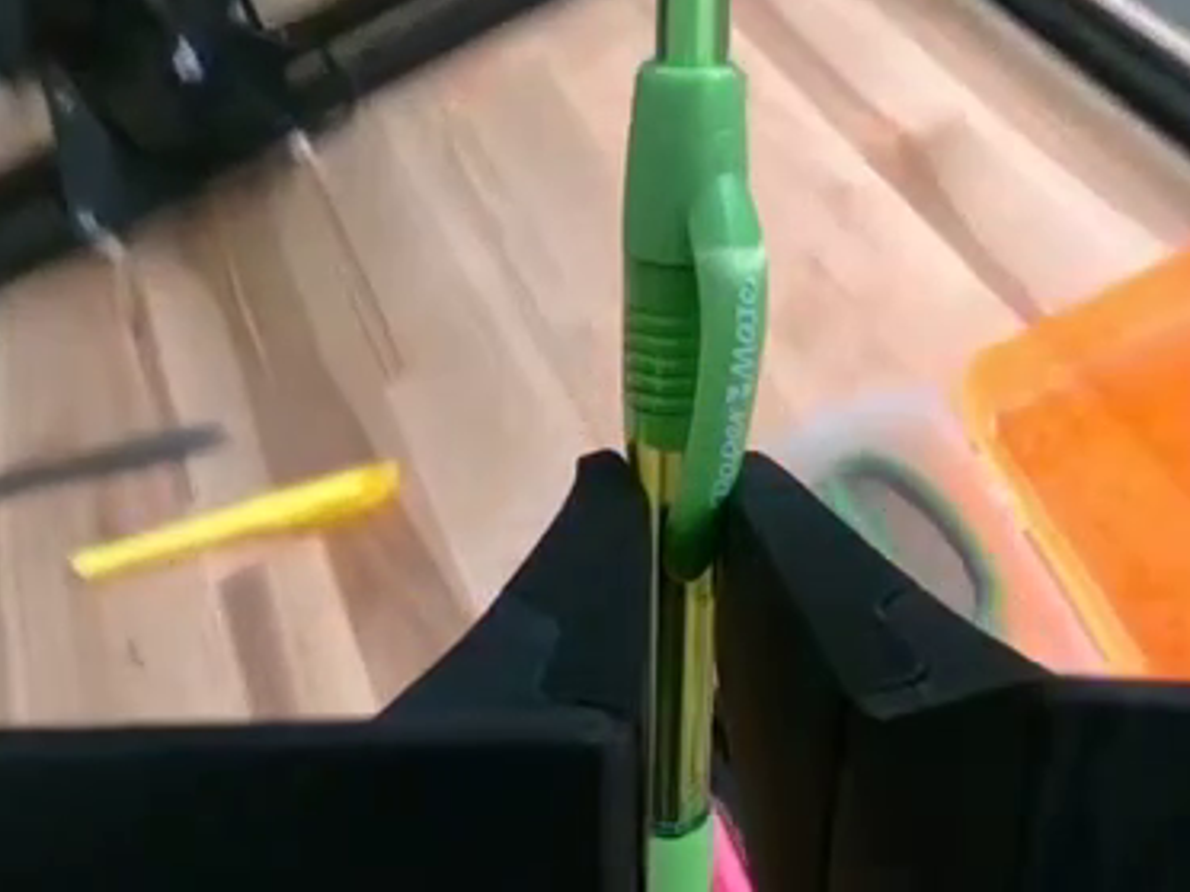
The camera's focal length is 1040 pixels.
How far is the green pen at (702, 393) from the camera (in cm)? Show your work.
Real size ≈ 1.2 cm
Edge pixels: (625, 393), (753, 393)
Apparent size = 753 − 625 = 128 px
Distance = focal length × real size / apparent size = 1040 × 1.2 / 128 = 9.8 cm
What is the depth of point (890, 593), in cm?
7.2
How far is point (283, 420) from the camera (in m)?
0.430
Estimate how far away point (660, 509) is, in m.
0.093
